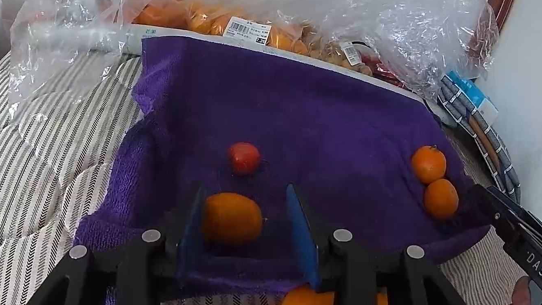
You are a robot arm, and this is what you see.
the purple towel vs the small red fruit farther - the purple towel
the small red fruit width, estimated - 21mm
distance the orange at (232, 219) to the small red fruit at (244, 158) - 50mm
